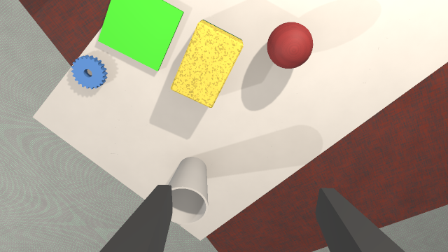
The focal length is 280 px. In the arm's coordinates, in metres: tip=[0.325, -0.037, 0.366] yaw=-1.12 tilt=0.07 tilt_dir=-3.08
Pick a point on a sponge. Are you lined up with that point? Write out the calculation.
Sponge: at (206, 64)
Spot straight below the gripper: (237, 53)
Gap right in the picture ≈ -0.038 m
Gap up in the picture ≈ -0.007 m
Picture right, in the arm's axes = (cos(yaw), sin(yaw)) = (cos(-1.12), sin(-1.12)) = (0.436, -0.900)
Picture up, in the arm's axes = (-sin(yaw), cos(yaw)) = (0.900, 0.436)
Move = gap right × picture right + gap up × picture up = -0.038 × (0.436, -0.900) + (-0.007) × (0.900, 0.436) = (-0.023, 0.031) m
Goal = tip + move = (0.325, -0.037) + (-0.023, 0.031) = (0.302, -0.006) m
Distance to move = √((-0.023)² + 0.031²) = 0.039 m
Lined up (within 0.02 m)? 0.039 ≥ 0.02, so no
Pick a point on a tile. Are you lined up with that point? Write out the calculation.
Tile: at (141, 29)
Spot straight below the gripper: (237, 53)
Gap right in the picture ≈ -0.129 m
Gap up in the picture ≈ 0.028 m
Picture right, in the arm's axes = (cos(yaw), sin(yaw)) = (cos(-1.12), sin(-1.12)) = (0.436, -0.900)
Picture up, in the arm's axes = (-sin(yaw), cos(yaw)) = (0.900, 0.436)
Move = gap right × picture right + gap up × picture up = -0.129 × (0.436, -0.900) + 0.028 × (0.900, 0.436) = (-0.031, 0.128) m
Goal = tip + move = (0.325, -0.037) + (-0.031, 0.128) = (0.294, 0.091) m
Distance to move = √((-0.031)² + 0.128²) = 0.132 m
Lined up (within 0.02 m)? 0.132 ≥ 0.02, so no
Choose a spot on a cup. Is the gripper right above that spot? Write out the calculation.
Cup: at (187, 199)
Spot straight below the gripper: (237, 53)
Gap right in the picture ≈ -0.069 m
Gap up in the picture ≈ -0.220 m
Picture right, in the arm's axes = (cos(yaw), sin(yaw)) = (cos(-1.12), sin(-1.12)) = (0.436, -0.900)
Picture up, in the arm's axes = (-sin(yaw), cos(yaw)) = (0.900, 0.436)
Move = gap right × picture right + gap up × picture up = -0.069 × (0.436, -0.900) + (-0.220) × (0.900, 0.436) = (-0.228, -0.034) m
Goal = tip + move = (0.325, -0.037) + (-0.228, -0.034) = (0.097, -0.071) m
Distance to move = √((-0.228)² + (-0.034)²) = 0.231 m
Lined up (within 0.02 m)? 0.231 ≥ 0.02, so no
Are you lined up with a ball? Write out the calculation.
Ball: at (290, 45)
Spot straight below the gripper: (237, 53)
Gap right in the picture ≈ 0.061 m
Gap up in the picture ≈ 0.022 m
Picture right, in the arm's axes = (cos(yaw), sin(yaw)) = (cos(-1.12), sin(-1.12)) = (0.436, -0.900)
Picture up, in the arm's axes = (-sin(yaw), cos(yaw)) = (0.900, 0.436)
Move = gap right × picture right + gap up × picture up = 0.061 × (0.436, -0.900) + 0.022 × (0.900, 0.436) = (0.046, -0.045) m
Goal = tip + move = (0.325, -0.037) + (0.046, -0.045) = (0.371, -0.082) m
Distance to move = √(0.046² + (-0.045)²) = 0.064 m
Lined up (within 0.02 m)? 0.064 ≥ 0.02, so no
